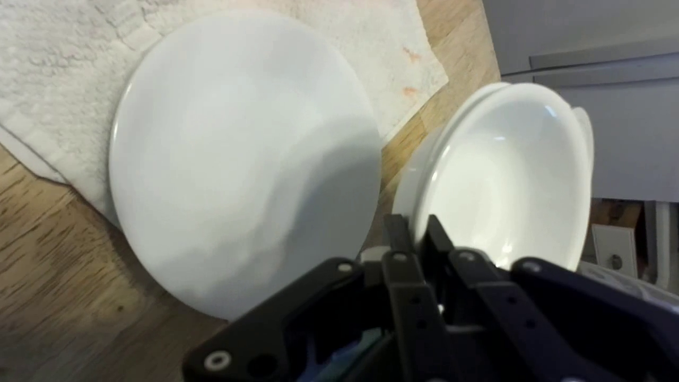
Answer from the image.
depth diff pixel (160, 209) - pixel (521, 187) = -4.0 cm
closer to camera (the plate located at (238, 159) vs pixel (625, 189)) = the plate located at (238, 159)
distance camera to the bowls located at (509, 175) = 21.6 cm
